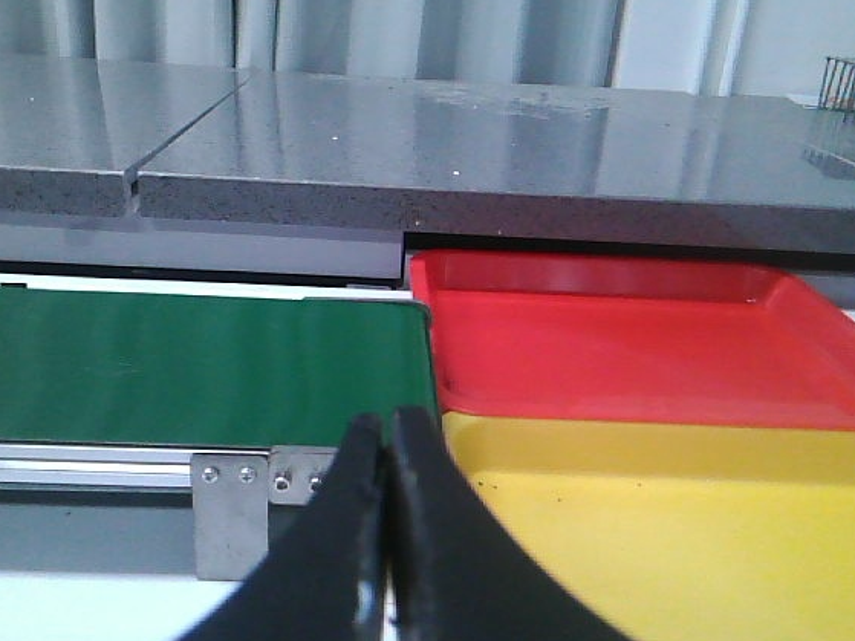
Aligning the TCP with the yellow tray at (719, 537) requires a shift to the right.
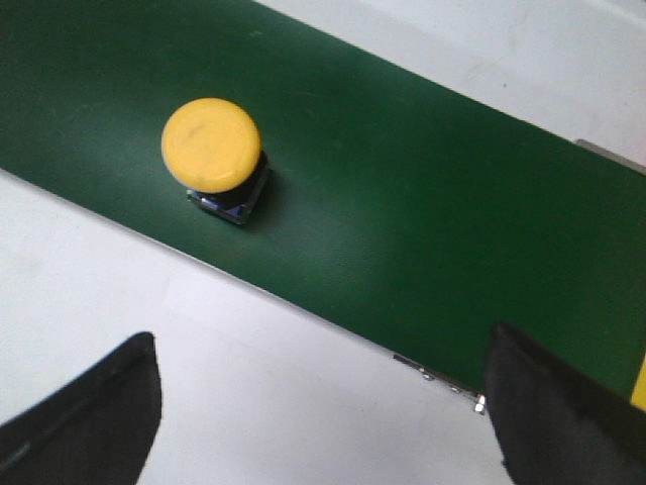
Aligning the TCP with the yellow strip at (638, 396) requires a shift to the right.
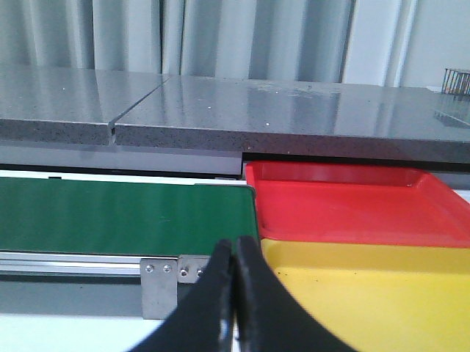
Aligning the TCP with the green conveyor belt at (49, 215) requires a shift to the left.
